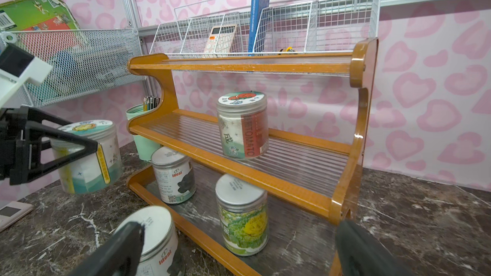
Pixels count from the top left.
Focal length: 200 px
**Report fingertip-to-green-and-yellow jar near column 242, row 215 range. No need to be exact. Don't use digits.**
Nine inches.

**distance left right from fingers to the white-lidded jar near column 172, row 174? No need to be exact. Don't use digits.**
Five inches to the left.

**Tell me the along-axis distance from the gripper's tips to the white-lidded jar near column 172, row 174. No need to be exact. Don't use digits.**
Eleven inches.

